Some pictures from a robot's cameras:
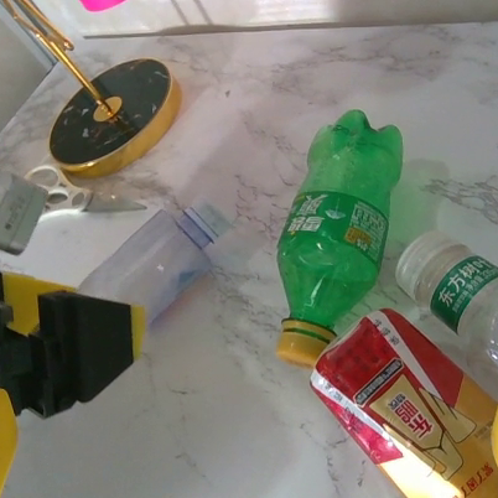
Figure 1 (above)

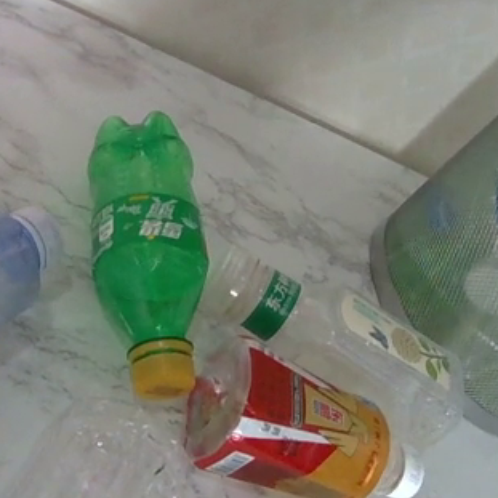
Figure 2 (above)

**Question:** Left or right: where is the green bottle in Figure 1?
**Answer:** right

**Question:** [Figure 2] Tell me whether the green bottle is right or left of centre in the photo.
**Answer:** left

